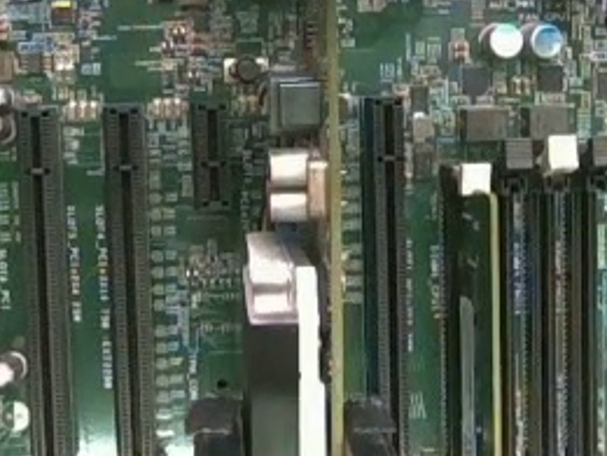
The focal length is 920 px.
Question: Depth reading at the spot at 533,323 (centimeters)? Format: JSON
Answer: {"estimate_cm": 23.4}

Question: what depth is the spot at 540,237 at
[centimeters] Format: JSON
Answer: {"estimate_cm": 23.0}

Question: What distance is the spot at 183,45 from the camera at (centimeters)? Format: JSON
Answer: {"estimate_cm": 21.7}

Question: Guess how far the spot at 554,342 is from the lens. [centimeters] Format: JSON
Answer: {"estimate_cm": 23.6}

